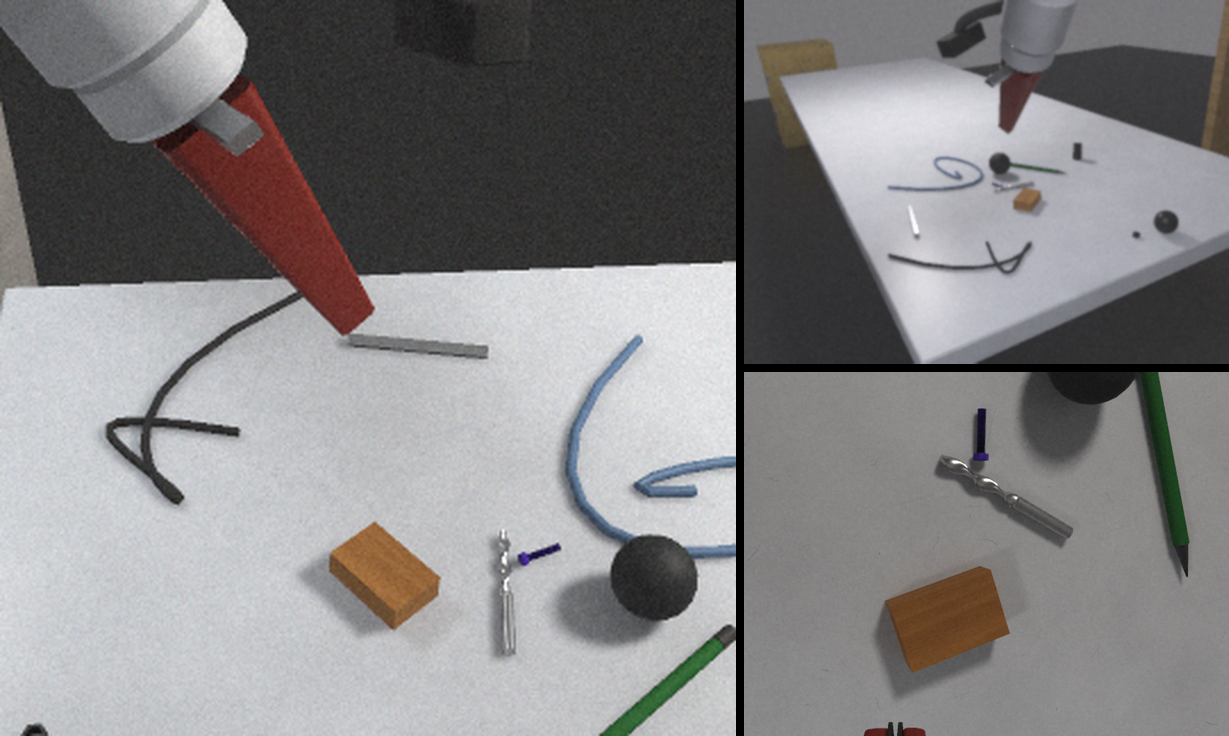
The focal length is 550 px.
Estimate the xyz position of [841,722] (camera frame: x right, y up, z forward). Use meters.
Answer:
(-0.062, -0.072, 0.233)

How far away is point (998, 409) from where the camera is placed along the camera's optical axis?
24.4 centimetres

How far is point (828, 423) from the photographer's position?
0.221 m

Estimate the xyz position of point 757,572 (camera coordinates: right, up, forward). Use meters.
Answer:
(-0.091, -0.007, 0.217)

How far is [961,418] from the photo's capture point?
23.9 centimetres

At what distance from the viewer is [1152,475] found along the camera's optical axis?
0.272m

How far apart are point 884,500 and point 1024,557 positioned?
6.9cm

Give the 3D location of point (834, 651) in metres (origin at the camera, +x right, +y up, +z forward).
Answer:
(-0.064, -0.041, 0.229)

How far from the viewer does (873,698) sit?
23.6cm

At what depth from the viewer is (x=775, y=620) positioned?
0.723ft

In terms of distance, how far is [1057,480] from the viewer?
0.256 meters

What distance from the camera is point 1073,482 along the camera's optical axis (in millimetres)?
259

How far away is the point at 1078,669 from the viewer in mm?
268

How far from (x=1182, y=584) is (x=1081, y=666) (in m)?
0.067

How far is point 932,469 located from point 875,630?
7.3cm

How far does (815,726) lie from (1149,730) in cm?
16.5

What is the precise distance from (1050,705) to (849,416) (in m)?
0.160
